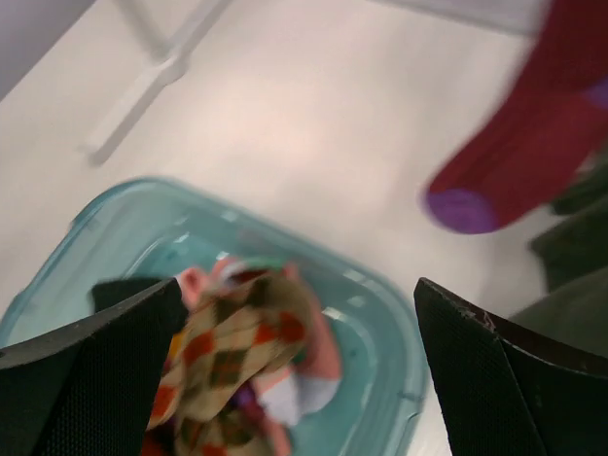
Q: What distance separates pixel (557, 291) from the camera? Reply in plain English.
A: The distance from the camera to pixel (557, 291) is 27.0 cm.
Q: nearer the camera? pixel (478, 442) or pixel (164, 403)
Reply in plain English.
A: Comparing how far pixel (478, 442) and pixel (164, 403) are from the camera, the nearer is pixel (478, 442).
Q: How much extra distance from the camera does pixel (155, 87) have compared with pixel (311, 289)? Reply in plain English.
A: Relative to pixel (311, 289), pixel (155, 87) is further back by 17.3 cm.
Q: From where this photo was taken, how far away is pixel (198, 17)? Reply in plain English.
A: Pixel (198, 17) appears at a camera distance of 57.3 cm.
Q: How far off is pixel (359, 151) from whoever took this picture? Reply in plain English.
A: In this image, the depth of pixel (359, 151) is roughly 46.9 cm.
Q: Give me the direct distance from pixel (557, 291) to pixel (359, 151). Reply in plain English.
A: The vector from pixel (557, 291) to pixel (359, 151) has a length of 26.8 cm.
